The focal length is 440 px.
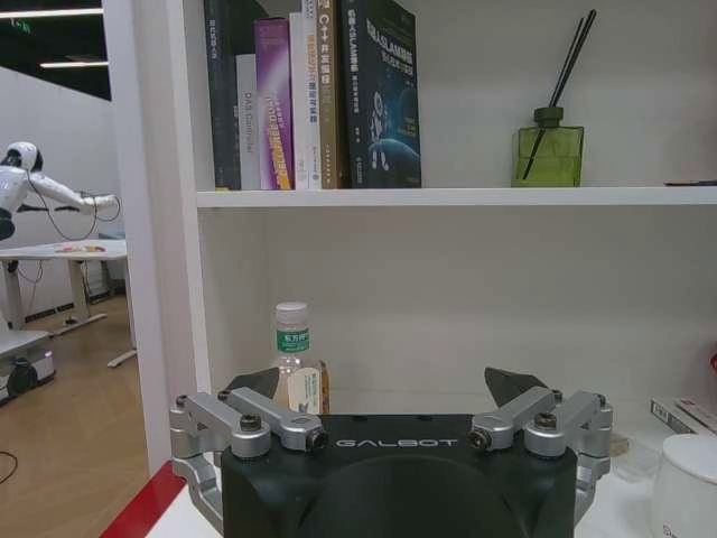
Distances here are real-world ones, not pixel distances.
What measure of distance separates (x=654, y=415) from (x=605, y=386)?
3.07 inches

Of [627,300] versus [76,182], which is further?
[76,182]

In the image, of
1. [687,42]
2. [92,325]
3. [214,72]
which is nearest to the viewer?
[214,72]

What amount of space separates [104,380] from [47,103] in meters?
3.044

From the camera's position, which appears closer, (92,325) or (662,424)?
(662,424)

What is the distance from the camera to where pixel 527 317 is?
2.378 ft

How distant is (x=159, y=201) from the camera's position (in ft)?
2.529

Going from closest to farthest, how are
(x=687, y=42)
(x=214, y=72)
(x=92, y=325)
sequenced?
(x=214, y=72) < (x=687, y=42) < (x=92, y=325)

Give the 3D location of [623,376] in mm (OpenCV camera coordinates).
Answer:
(431, 167, 722)

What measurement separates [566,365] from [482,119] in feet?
1.390

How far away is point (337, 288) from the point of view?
754 mm

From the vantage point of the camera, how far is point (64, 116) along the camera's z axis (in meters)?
4.356

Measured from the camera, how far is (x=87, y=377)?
277.4cm

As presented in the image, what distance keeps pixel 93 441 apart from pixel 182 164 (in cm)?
206.6

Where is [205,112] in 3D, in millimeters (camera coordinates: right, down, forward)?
(-186, -194, 524)

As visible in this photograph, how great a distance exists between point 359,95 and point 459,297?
0.369 metres

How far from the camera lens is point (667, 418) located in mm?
649

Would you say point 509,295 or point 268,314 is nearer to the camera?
point 509,295

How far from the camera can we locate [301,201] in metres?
0.492

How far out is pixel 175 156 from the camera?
0.753m

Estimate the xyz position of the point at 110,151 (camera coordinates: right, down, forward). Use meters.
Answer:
(-2.459, -1.204, 4.278)

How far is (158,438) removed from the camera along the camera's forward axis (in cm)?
84.2

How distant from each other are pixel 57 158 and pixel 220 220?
4.717 meters
